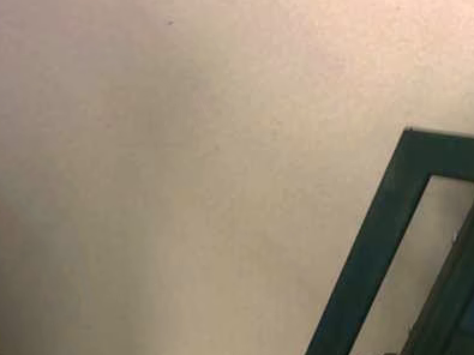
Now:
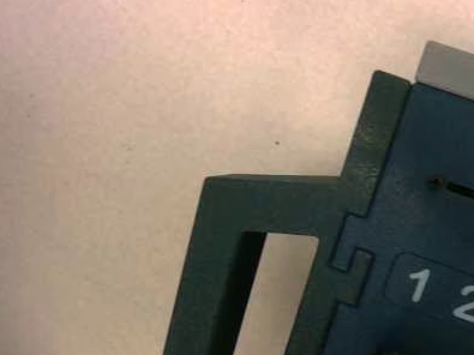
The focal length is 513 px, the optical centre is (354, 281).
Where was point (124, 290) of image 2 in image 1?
[253, 246]
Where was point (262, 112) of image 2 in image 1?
[401, 101]
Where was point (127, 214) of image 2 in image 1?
[268, 178]
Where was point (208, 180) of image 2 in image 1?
[405, 132]
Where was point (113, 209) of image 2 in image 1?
[256, 173]
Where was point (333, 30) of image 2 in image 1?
[472, 39]
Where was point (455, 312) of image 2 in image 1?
out of view
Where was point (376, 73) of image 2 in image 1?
out of view
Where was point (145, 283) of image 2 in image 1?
[274, 241]
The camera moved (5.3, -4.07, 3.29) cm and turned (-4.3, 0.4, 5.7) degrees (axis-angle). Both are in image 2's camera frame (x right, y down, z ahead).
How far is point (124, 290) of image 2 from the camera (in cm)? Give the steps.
In image 1: (253, 246)
Lens distortion: small
Without the rotation = (253, 246) rotated by (4.3, -0.4, -5.7) degrees = (244, 218)
Disparity in x = 244 - 124 = 120 px
Pixels from centre = 244 - 354 = -110 px
Depth = (focal length * move right - pixels from centre * move ahead) / disparity = (513 * 5.3 - (-110) * 3.29) / 120 = (2718.9 - (-361.9)) / 120 = 3080.8 / 120 = 25.7 cm
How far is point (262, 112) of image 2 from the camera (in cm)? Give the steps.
In image 1: (401, 101)
Lens distortion: small
Without the rotation = (401, 101) rotated by (4.3, -0.4, -5.7) degrees = (378, 53)
Disparity in x = 378 - 262 = 116 px
Pixels from centre = 378 - 354 = 24 px
Depth = (focal length * move right - pixels from centre * move ahead) / disparity = (513 * 5.3 - 24 * 3.29) / 116 = (2718.9 - 78.96) / 116 = 2639.94 / 116 = 22.8 cm
